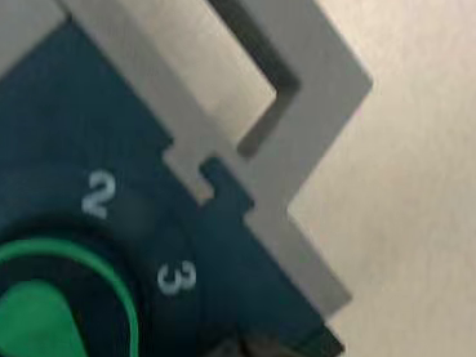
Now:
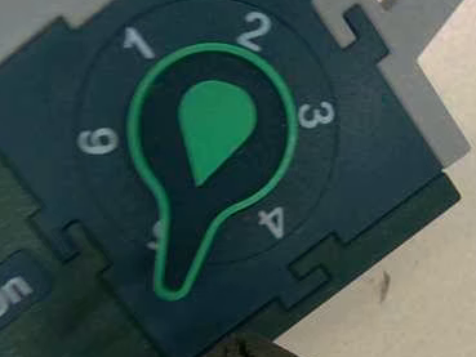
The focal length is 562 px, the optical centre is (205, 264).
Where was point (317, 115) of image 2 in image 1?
[179, 276]
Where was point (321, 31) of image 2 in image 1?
[175, 188]
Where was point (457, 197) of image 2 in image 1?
[339, 349]
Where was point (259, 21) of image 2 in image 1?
[104, 182]
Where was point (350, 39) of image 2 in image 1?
[208, 194]
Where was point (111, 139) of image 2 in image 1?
out of view
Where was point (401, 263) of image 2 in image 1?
hidden
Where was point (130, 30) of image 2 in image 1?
out of view
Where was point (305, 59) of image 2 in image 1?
[159, 219]
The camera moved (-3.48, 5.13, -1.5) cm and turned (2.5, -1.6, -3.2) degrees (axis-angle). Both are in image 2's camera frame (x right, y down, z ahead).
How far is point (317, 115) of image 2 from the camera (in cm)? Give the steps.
Same point in image 1: (179, 276)
Lens distortion: small
With the camera's turn undone = (179, 276) rotated by (-2.5, 1.6, 3.2) degrees = (193, 300)
Parallax in y = 300 - 115 = 185 px
Pixels from centre = 300 - 264 = 36 px
Depth = (focal length * move down - pixels from centre * move ahead) / parallax = (562 * 5.13 - 36 * (-1.5)) / 185 = (2883.06 - (-54)) / 185 = 2937.06 / 185 = 15.9 cm
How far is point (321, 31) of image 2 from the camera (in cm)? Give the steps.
Same point in image 1: (175, 188)
Lens distortion: small
With the camera's turn undone = (175, 188) rotated by (-2.5, 1.6, 3.2) degrees = (194, 212)
Parallax in y = 212 - 31 = 181 px
Pixels from centre = 212 - 264 = -52 px
Depth = (focal length * move down - pixels from centre * move ahead) / parallax = (562 * 5.13 - (-52) * (-1.5)) / 181 = (2883.06 - 78) / 181 = 2805.06 / 181 = 15.5 cm
